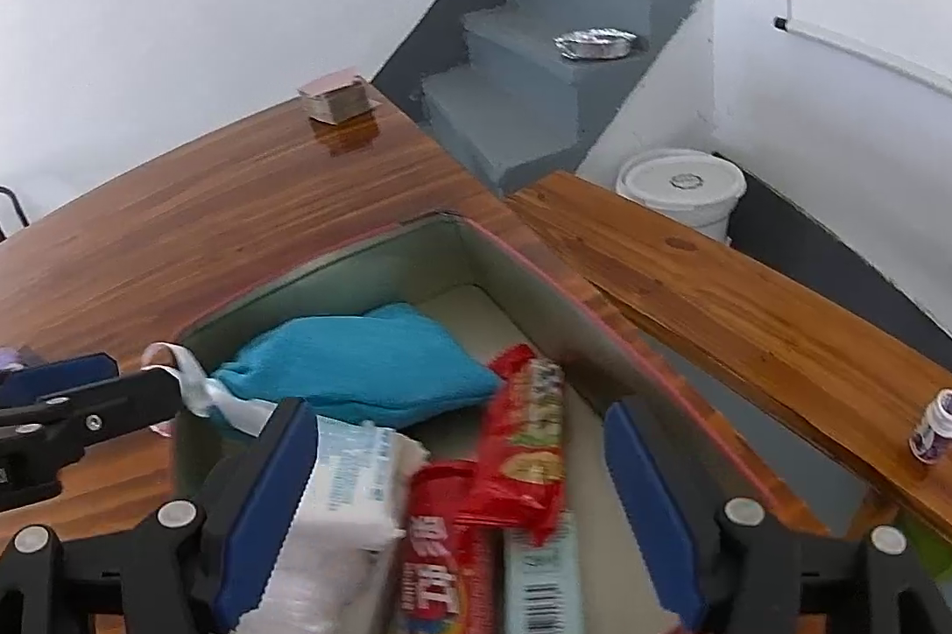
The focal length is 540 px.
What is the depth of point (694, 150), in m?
1.292
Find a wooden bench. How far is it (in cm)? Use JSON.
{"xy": [777, 326], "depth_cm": 62.6}
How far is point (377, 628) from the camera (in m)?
0.166
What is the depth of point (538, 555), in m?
0.163
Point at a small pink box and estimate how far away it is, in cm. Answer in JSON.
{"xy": [343, 94], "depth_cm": 64.3}
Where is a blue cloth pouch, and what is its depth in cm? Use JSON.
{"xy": [356, 361], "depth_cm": 23.2}
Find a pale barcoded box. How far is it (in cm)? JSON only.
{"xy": [545, 597], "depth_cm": 15.0}
